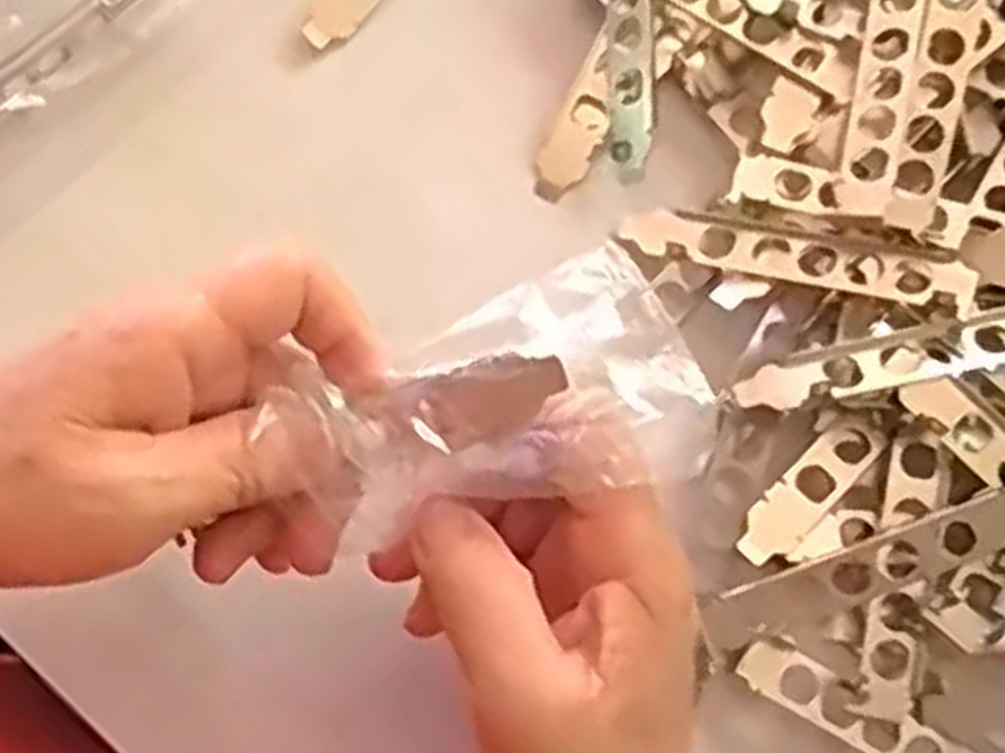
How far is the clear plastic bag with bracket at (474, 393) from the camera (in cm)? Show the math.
Endpoints: (302, 487), (687, 348)
Real span ~ 11.1 cm
Apparent span = sqrt((687 - 302)**2 + (487 - 348)**2) = 409 px
Focal length ~ 1170 px
Depth = focal length * real span / apparent span = 1170 * 11.1 / 409 = 31.8 cm
